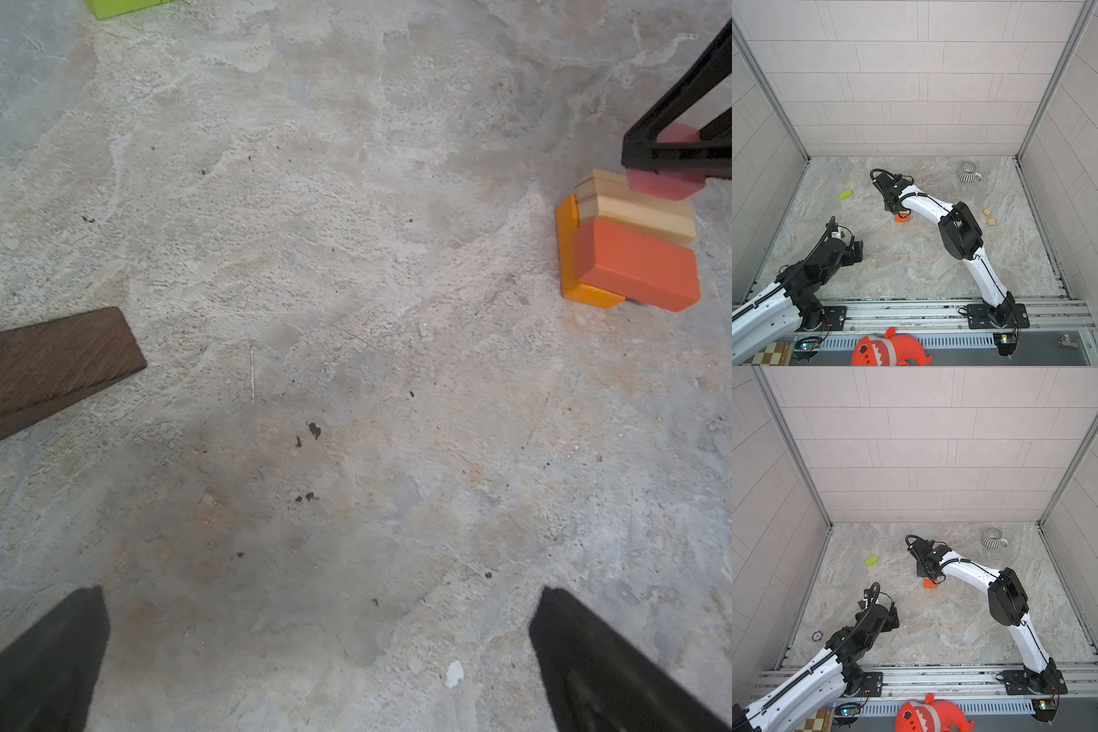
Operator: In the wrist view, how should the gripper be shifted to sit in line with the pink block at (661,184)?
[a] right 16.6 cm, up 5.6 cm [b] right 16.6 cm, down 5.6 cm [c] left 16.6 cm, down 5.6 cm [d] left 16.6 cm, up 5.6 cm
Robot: a
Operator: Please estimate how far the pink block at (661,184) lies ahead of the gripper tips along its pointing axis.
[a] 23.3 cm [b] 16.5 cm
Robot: b
